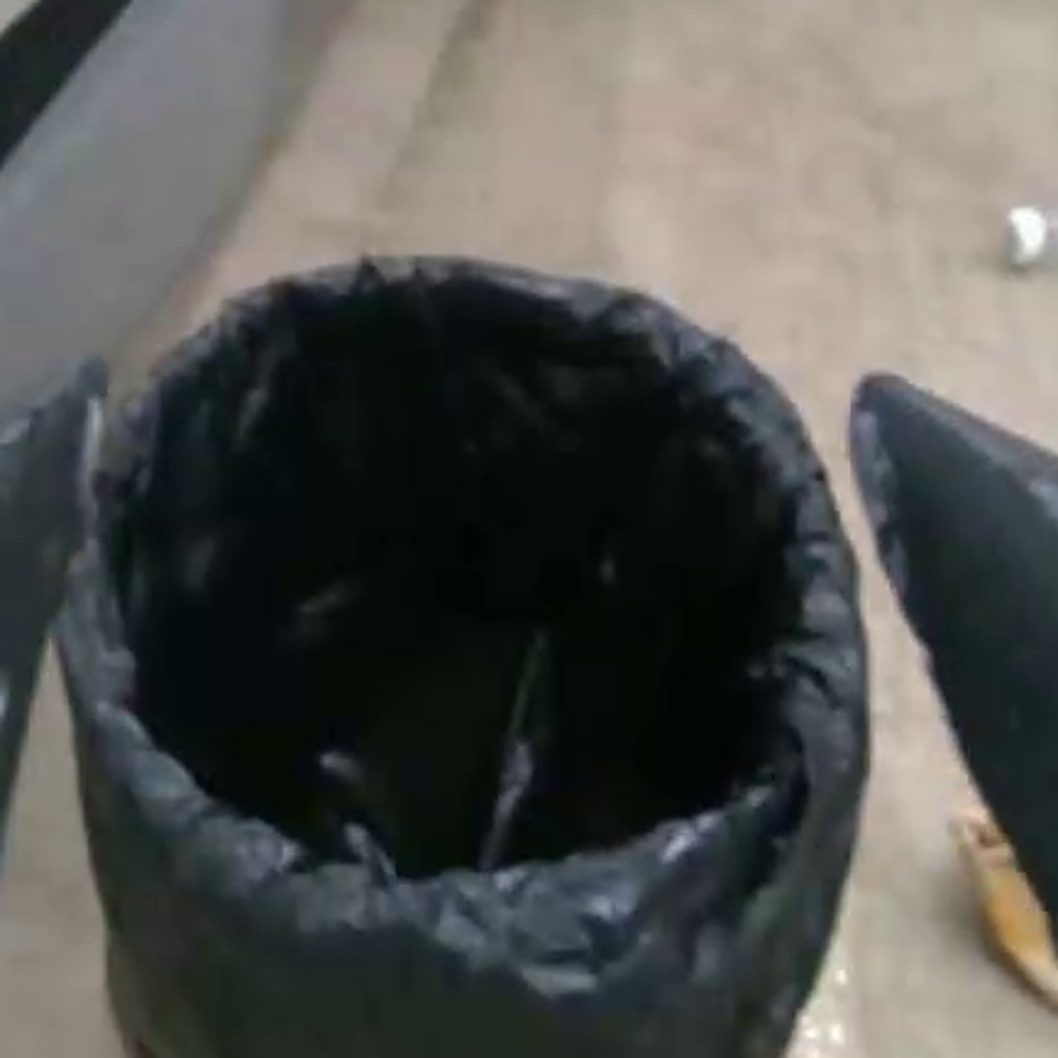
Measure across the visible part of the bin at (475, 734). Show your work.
Actual size ≈ 23.0 cm
Edges: (72, 734), (868, 734)
Size in pixels = 868 - 72 = 796 px
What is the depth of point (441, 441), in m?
0.51
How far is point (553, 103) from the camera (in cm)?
117.3
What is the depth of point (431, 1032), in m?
0.30
